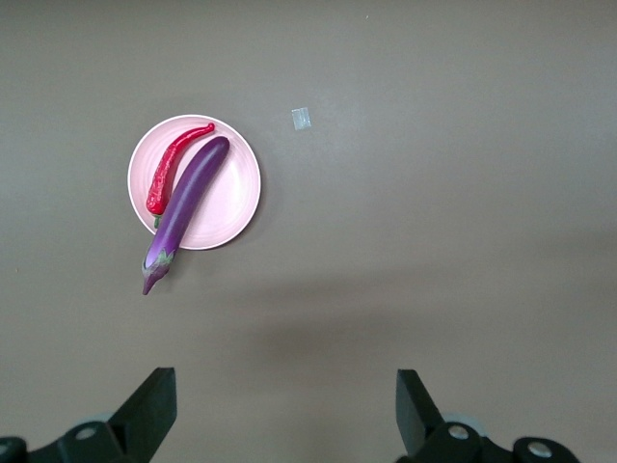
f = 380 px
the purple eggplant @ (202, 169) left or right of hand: left
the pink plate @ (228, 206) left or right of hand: left
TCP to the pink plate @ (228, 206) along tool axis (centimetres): 41.3
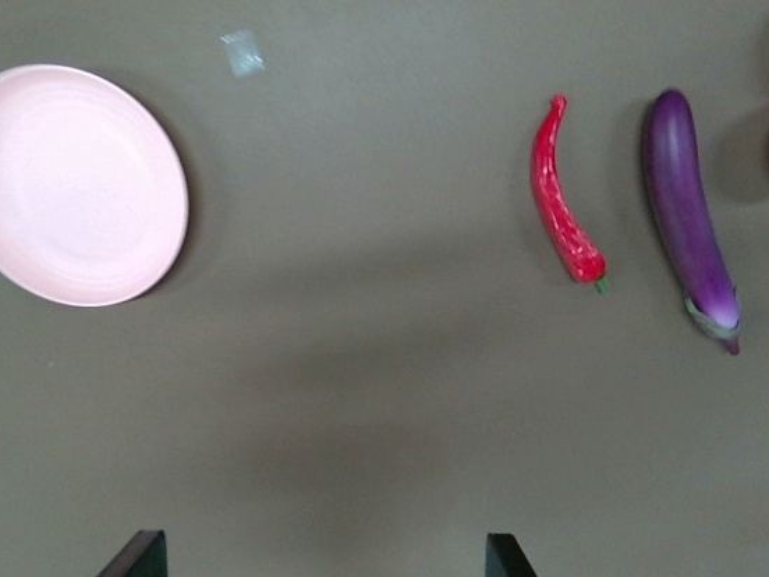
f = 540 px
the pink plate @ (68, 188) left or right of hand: left
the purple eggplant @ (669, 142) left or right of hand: right
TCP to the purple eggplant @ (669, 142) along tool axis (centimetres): 28.1
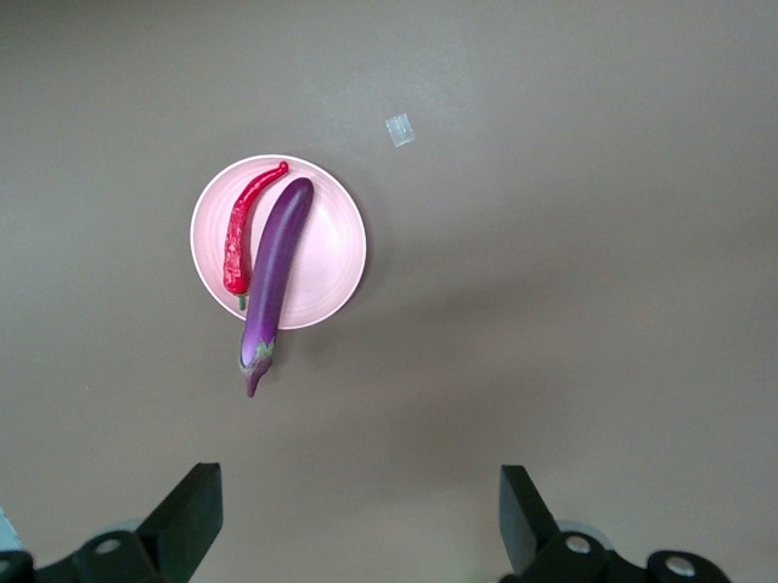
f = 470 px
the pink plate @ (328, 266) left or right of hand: left
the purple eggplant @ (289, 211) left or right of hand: left
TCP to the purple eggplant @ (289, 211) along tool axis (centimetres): 35.2
